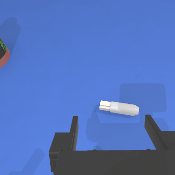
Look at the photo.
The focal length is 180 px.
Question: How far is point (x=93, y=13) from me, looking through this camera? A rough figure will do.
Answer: 40 cm

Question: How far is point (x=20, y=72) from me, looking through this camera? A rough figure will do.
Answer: 32 cm

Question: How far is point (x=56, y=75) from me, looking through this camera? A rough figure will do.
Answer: 31 cm

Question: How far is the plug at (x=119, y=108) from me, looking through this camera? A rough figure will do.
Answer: 24 cm

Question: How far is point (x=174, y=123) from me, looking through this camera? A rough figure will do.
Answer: 24 cm

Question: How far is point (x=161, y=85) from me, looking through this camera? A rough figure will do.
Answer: 27 cm

